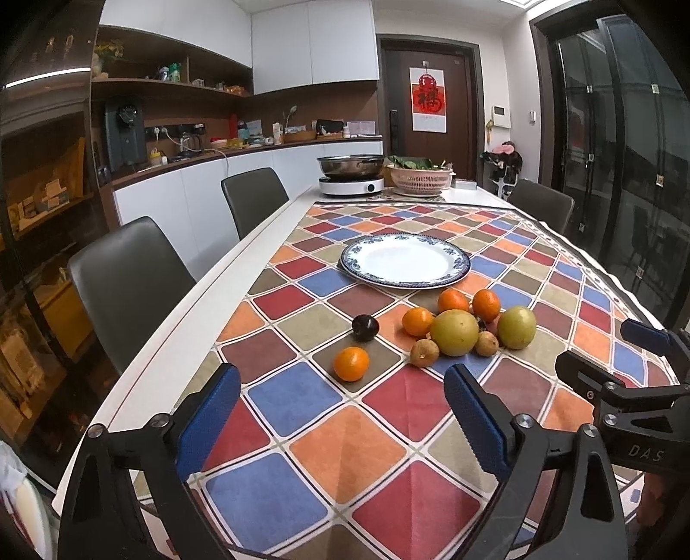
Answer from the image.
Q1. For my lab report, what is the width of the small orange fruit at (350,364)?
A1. 3.0 cm

